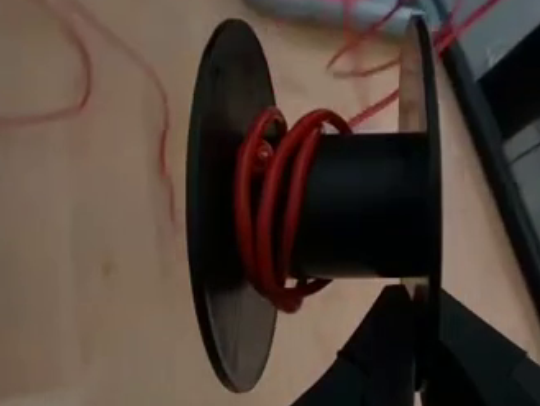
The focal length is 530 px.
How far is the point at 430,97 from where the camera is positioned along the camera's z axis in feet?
0.306

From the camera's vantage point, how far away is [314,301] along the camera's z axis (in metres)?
0.340

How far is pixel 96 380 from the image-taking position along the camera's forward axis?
10.76 inches

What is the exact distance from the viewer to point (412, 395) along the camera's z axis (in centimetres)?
6.1

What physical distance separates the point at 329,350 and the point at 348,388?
275 millimetres

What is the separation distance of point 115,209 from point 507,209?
0.325 meters

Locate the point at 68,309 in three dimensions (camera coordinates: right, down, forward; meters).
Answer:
(-0.099, 0.054, 0.285)

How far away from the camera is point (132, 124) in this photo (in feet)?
1.156

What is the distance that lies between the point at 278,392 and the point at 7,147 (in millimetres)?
199

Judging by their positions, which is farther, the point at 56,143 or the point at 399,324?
the point at 56,143

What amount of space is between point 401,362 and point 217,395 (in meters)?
0.241

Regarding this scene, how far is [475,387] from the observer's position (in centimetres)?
6.1

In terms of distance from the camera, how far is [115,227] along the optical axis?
31.5 centimetres

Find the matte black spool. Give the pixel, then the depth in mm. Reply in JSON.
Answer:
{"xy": [325, 201], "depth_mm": 108}

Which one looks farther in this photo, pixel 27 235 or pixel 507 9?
pixel 507 9

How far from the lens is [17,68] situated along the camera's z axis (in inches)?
13.39

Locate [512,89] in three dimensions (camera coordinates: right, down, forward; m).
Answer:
(0.478, -0.225, 0.994)

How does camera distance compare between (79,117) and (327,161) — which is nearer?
(327,161)
